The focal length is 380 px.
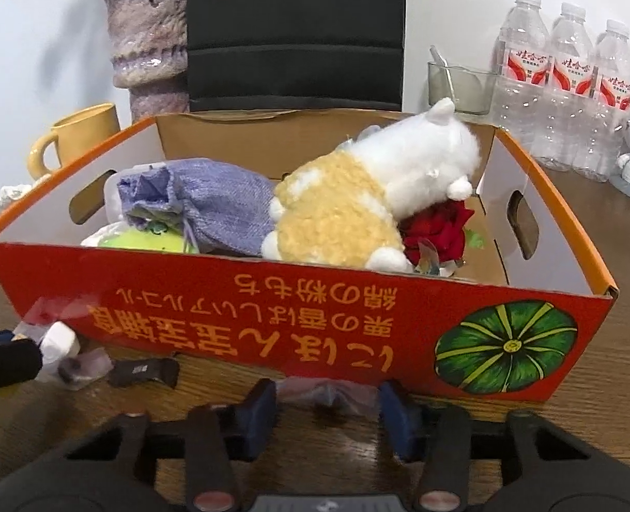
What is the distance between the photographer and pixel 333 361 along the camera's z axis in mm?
158

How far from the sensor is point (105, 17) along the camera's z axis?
19.96 inches

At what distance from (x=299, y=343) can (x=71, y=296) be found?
0.12 m

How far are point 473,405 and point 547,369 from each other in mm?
39

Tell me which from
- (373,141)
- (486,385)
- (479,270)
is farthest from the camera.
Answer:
(479,270)

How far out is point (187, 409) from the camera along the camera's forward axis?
16.0 centimetres

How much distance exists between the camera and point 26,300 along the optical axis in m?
0.19

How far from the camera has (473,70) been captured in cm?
43.1

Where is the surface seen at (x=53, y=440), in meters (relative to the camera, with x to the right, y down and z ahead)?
(-0.130, 0.086, 0.140)

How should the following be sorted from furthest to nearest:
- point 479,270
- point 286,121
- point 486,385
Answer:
point 286,121 > point 479,270 > point 486,385

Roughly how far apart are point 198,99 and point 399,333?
410 millimetres

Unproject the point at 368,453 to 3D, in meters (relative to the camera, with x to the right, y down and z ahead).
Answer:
(0.022, 0.080, 0.142)

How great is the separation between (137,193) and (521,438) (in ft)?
0.68

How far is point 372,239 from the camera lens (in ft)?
0.49

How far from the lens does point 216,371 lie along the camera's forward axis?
180mm

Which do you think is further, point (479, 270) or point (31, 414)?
point (479, 270)

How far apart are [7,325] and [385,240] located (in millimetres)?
261

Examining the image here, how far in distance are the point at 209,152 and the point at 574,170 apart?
1.500 ft

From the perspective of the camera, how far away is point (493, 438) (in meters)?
0.08

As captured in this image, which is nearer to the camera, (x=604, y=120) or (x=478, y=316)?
(x=478, y=316)

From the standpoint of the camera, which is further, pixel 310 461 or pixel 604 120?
pixel 604 120

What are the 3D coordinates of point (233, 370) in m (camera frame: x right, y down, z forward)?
(-0.041, 0.056, 0.180)

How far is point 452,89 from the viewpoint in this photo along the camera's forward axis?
42.9 cm
